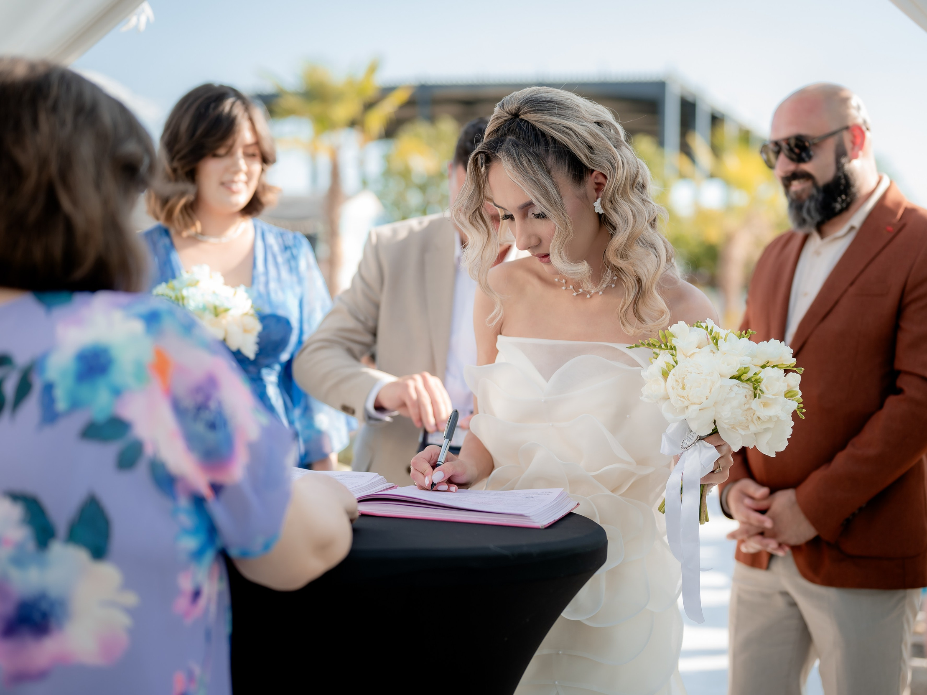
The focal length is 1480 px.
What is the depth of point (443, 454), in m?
2.224
